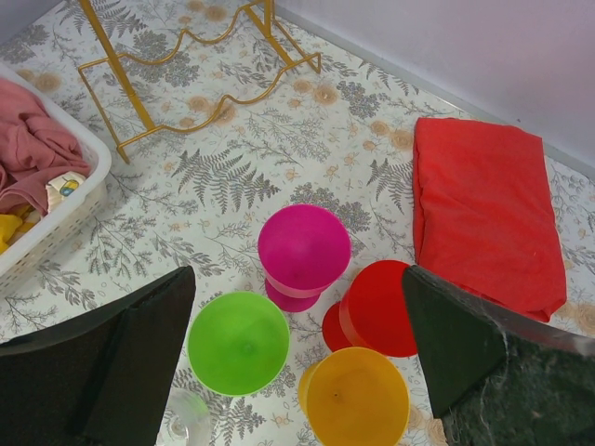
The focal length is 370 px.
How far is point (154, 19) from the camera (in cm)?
63.6
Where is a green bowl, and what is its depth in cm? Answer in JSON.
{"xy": [238, 338], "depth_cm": 34.8}
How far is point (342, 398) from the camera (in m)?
0.34
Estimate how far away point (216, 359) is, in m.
0.31
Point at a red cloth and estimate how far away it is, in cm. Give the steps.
Position in the image: (486, 236)
Edge pixels: (414, 219), (554, 219)
Size in pixels = 554 − 414 = 140 px
Physical size ≈ 20.0 cm
Depth = focal length × physical size ÷ size in pixels = 370 × 20.0 ÷ 140 = 52.9 cm
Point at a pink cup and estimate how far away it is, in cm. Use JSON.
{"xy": [304, 243], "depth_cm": 39.5}
